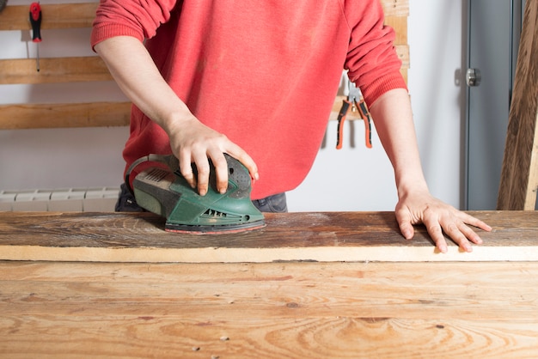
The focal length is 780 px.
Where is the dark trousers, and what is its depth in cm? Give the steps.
Position in the image: (259, 203)
Endpoints: (117, 202), (287, 205)
Size in the image = sqrt((287 - 117)^2 + (205 - 202)^2) = 170 px
True size ≈ 36.4 cm
Depth = focal length * true size / size in the image = 780 * 36.4 / 170 = 167.0 cm
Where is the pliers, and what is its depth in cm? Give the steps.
Position in the image: (354, 106)
Endpoints: (352, 82), (367, 147)
Size in the image = sqrt((367 - 352)^2 + (147 - 82)^2) = 67 px
True size ≈ 19.1 cm
Depth = focal length * true size / size in the image = 780 * 19.1 / 67 = 222.4 cm
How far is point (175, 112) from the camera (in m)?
1.30
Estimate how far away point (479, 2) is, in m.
2.31
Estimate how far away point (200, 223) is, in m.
1.33
